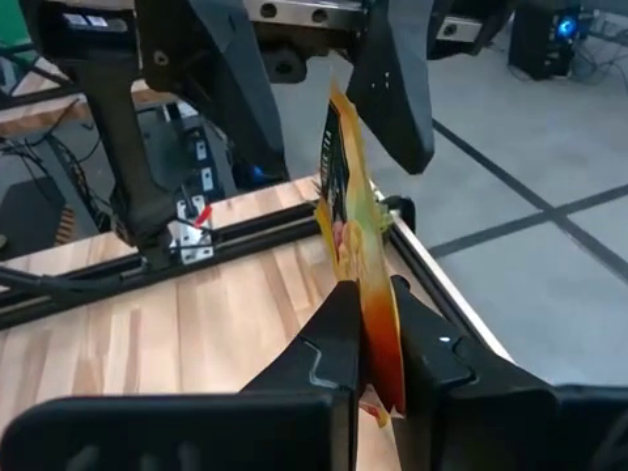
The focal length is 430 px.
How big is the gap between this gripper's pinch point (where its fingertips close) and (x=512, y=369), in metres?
0.048

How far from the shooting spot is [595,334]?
56.02 inches

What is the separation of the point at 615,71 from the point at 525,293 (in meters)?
2.422

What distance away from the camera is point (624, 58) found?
115.32 inches

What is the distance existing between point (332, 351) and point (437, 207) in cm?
212.0

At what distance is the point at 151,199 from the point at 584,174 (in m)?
2.236

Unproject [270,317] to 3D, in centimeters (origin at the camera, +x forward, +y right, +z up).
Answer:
(61.4, -6.1, -11.6)

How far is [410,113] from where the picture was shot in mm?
129

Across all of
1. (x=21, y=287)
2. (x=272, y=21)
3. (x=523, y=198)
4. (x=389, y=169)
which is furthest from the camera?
(x=389, y=169)

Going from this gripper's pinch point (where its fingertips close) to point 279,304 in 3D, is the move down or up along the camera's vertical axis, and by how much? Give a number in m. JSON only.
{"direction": "down", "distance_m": 0.083}

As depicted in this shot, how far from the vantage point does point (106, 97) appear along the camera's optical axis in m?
0.475

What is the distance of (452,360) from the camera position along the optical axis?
6.5cm

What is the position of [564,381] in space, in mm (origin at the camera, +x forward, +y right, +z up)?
(1312, 800, -465)

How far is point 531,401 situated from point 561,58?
3.726 m

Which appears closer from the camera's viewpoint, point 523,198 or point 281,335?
point 281,335

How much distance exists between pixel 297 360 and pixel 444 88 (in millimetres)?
3519

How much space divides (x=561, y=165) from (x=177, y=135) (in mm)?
2164

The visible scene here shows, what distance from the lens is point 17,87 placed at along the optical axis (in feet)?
5.182

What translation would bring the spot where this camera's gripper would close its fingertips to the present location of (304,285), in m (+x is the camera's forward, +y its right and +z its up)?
(0.543, -0.030, -0.059)

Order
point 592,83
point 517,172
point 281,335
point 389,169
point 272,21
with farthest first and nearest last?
point 592,83, point 389,169, point 517,172, point 281,335, point 272,21

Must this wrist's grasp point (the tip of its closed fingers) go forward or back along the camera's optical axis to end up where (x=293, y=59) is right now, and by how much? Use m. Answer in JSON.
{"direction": "forward", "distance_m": 0.077}

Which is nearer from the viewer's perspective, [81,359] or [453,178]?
[81,359]

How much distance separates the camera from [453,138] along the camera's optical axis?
2616mm

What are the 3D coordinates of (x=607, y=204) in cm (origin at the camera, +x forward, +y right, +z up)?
(192.0, 138.5, 14.4)

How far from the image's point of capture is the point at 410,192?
2.231m

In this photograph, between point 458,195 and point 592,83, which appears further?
point 592,83

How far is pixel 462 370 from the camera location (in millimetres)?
62
